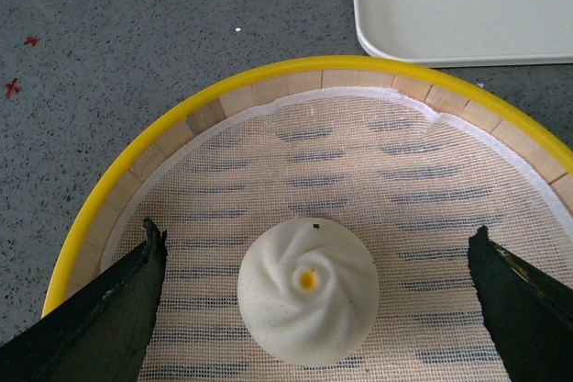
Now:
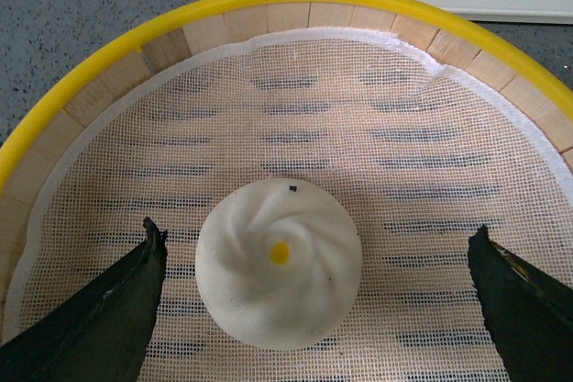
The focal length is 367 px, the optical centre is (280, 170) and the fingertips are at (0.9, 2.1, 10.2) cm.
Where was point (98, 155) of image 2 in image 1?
[152, 205]
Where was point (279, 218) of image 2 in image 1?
[305, 252]
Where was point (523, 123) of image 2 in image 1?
[514, 159]
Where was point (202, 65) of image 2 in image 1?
[234, 125]
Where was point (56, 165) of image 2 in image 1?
[121, 215]
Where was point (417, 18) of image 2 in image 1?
[412, 77]
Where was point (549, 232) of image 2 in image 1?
[549, 255]
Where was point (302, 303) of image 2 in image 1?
[328, 322]
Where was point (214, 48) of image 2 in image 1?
[245, 110]
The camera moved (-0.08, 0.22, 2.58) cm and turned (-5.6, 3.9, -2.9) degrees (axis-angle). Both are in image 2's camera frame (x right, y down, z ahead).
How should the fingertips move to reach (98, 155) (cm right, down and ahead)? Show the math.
Match in image 1: (152, 205)
Lens distortion: small
Without the rotation = (152, 205) rotated by (5.6, -3.9, 2.9) degrees = (123, 162)
Disparity in x = 123 - 98 = 25 px
Pixels from centre = 123 - 280 = -157 px
Depth = (focal length * move right - pixels from centre * move ahead) / disparity = (367 * (-0.08) - (-157) * 2.58) / 25 = (-29.36 - (-405.06)) / 25 = 375.7 / 25 = 15.0 cm
Right of the camera = (x - centre x) * depth / focal length = (98 - 280) * 15.0 / 367 = -7.4 cm
Down from the camera = (y - centre y) * depth / focal length = (155 - 170) * 15.0 / 367 = -0.6 cm
From the fingertips = (right, down, depth) - fingertips = (-7.4, -0.6, 15.0) - (0.9, 2.1, 10.2) = (-8.3, -2.7, 4.8) cm
Between the fingers? no
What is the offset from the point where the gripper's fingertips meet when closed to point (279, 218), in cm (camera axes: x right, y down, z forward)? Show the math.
Match in image 1: (305, 252)
Lens distortion: small
Without the rotation = (305, 252) rotated by (5.6, -3.9, 2.9) degrees = (277, 215)
Disparity in y = 215 - 218 = -3 px, too small to triangulate
Depth by eye ≈ 11.3 cm
Right of the camera = (x - centre x) * depth / focal length = (279 - 280) * 11.3 / 367 = 0.0 cm
Down from the camera = (y - centre y) * depth / focal length = (218 - 170) * 11.3 / 367 = 1.5 cm
From the fingertips = (right, down, depth) - fingertips = (0.0, 1.5, 11.3) - (0.9, 2.1, 10.2) = (-0.9, -0.6, 1.1) cm
Between the fingers? maybe
